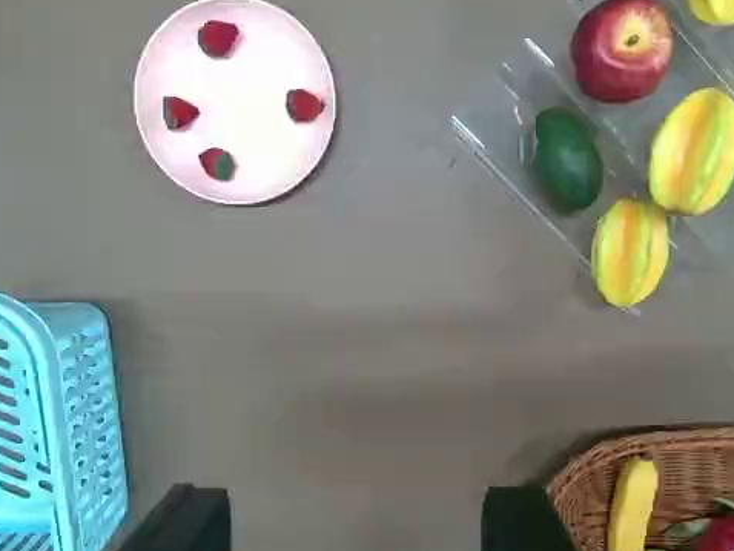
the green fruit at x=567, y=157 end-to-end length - 98 mm
